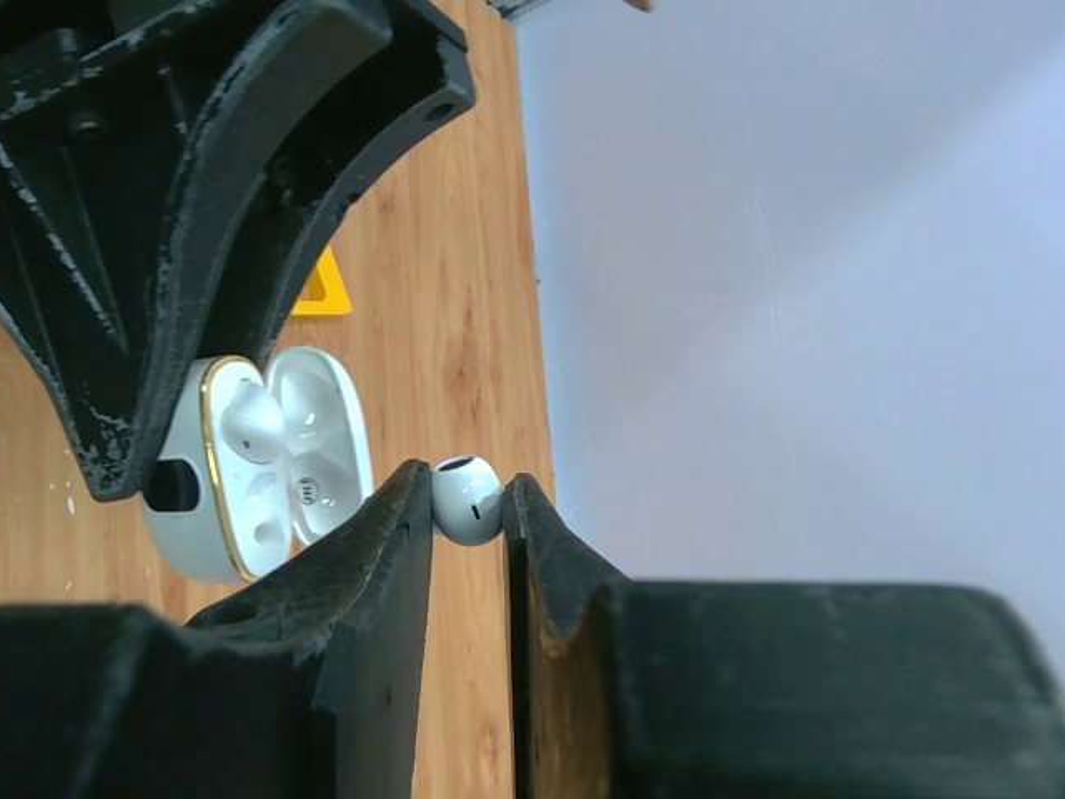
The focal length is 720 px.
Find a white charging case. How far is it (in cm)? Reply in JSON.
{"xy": [235, 511], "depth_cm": 15.7}
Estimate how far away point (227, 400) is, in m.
0.159
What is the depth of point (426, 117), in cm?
16.2
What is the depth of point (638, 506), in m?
0.728
